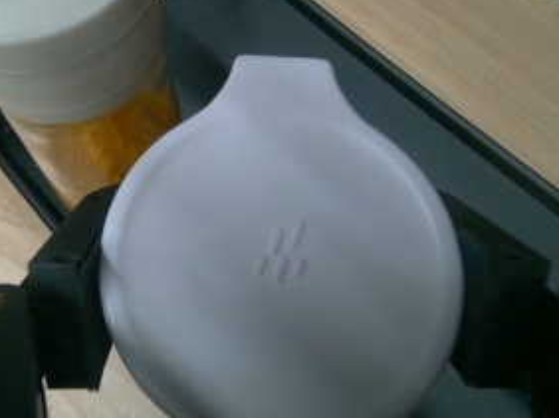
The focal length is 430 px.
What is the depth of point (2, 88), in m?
0.100
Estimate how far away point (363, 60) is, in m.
0.250
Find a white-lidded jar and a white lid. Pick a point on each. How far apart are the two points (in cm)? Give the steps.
White-lidded jar: at (36, 12), depth ≈ 8.6 cm
White lid: at (282, 264), depth ≈ 5.9 cm
Gap in the image plane ≈ 6.4 cm
Depth gap = 8.6 − 5.9 = 2.7 cm
Total distance = √(gap in the image plane² + depth gap²) = √(6.4² + 2.7²) = 6.9 cm
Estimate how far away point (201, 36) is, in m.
0.256
